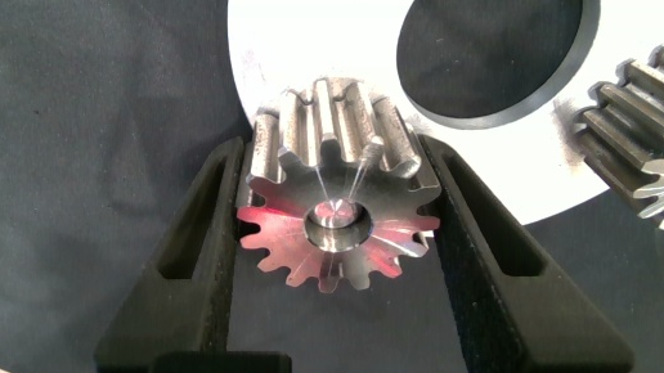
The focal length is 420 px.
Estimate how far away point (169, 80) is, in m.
0.123
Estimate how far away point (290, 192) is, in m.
0.095
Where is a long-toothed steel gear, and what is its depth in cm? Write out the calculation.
Pixel: (638, 135)
Edges: (638, 62), (638, 215)
Size in pixels = 215 - 62 = 153 px
Real size ≈ 3.9 cm
Depth = focal length * real size / size in pixels = 420 * 3.9 / 153 = 10.7 cm
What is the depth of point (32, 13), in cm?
11.2
